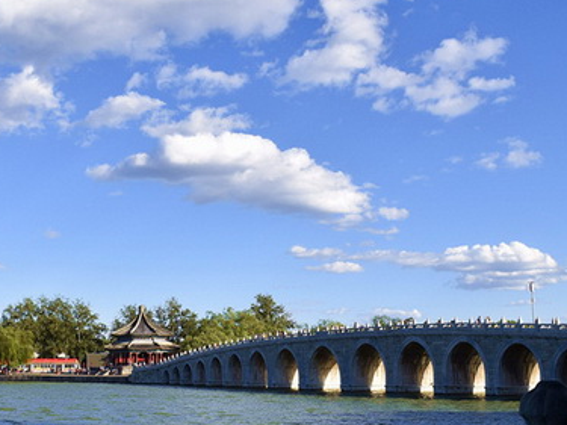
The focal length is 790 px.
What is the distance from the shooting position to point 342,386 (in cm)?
6648

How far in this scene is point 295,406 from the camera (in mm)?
50308

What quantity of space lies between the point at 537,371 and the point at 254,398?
2111 centimetres

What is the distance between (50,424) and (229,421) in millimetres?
8439

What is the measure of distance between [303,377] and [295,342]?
128 inches

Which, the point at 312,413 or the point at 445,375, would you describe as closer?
the point at 312,413

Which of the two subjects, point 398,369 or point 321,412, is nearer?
point 321,412

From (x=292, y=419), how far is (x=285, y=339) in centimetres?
3558

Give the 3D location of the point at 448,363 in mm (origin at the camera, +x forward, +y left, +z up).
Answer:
(56629, -11670, -10746)

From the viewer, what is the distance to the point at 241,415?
4261 cm

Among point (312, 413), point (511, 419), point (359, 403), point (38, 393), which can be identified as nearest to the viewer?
point (511, 419)

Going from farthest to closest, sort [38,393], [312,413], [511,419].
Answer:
[38,393], [312,413], [511,419]

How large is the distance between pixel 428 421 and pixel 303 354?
35750 mm

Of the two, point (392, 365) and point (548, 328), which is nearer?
point (548, 328)

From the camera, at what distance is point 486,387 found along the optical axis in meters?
53.6

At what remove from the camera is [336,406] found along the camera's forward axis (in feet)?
162

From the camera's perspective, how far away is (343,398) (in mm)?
58812

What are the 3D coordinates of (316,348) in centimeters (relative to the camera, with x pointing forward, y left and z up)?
(7018, -292, -1206)

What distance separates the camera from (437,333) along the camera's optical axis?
56713 mm

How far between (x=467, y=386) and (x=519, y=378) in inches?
187

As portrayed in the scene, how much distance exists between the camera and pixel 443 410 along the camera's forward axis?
43386 millimetres

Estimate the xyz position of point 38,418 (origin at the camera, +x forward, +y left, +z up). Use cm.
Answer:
(4005, 1253, -1053)

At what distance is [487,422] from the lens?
116 ft
